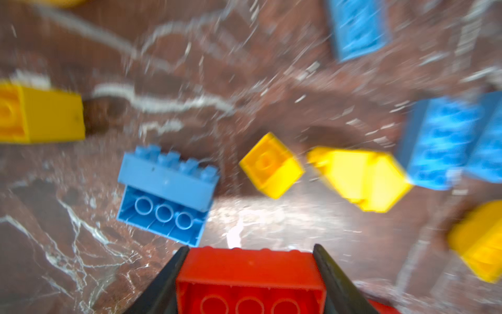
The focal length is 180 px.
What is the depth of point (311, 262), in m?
0.08
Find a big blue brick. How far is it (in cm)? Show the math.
Pixel: (154, 172)
Edges: (123, 158), (214, 191)
Span in pixels = sqrt((214 - 123)**2 + (191 - 158)**2) = 97 px
True span ~ 6.5 cm
Distance from the camera = focal length * true span / span in pixels = 180 * 6.5 / 97 = 12.1 cm
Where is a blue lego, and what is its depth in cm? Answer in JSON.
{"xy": [438, 136], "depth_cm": 13.7}
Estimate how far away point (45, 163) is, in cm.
14.9
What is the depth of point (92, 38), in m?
0.14
